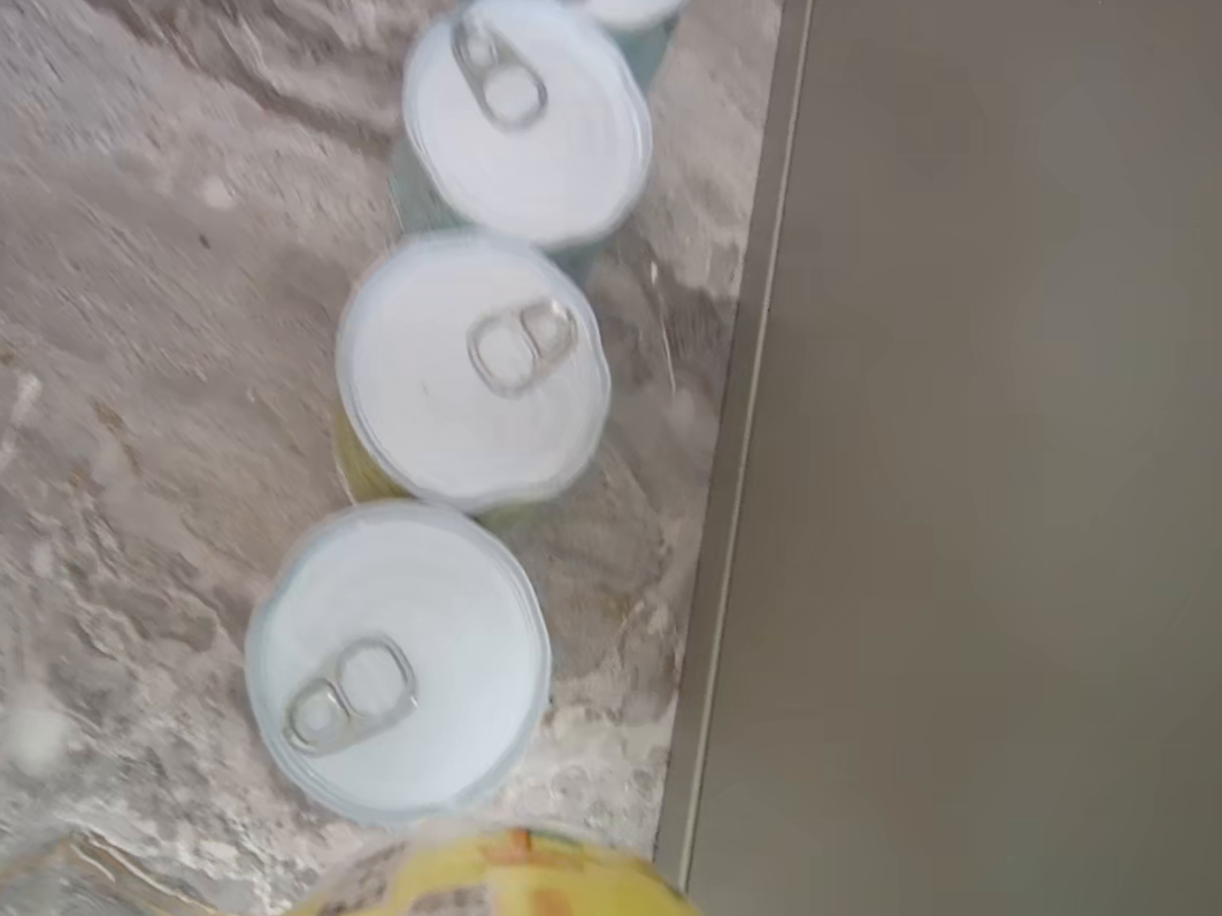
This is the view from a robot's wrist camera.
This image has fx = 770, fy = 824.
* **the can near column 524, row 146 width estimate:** 74 millimetres
